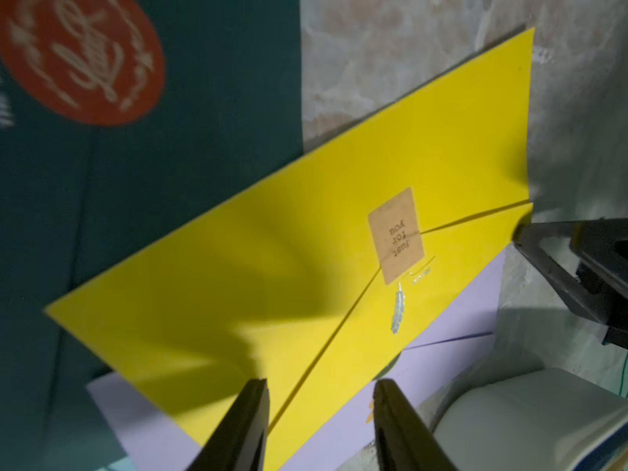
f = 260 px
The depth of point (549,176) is 18.1 cm.
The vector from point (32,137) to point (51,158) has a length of 0.5 cm.
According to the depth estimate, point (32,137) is 6.4 cm from the camera.
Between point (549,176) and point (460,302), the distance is 10.7 cm.
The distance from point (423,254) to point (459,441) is 12.7 cm.
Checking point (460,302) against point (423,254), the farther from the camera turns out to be point (460,302).
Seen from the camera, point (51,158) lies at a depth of 6.6 cm.
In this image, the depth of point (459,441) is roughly 16.8 cm.
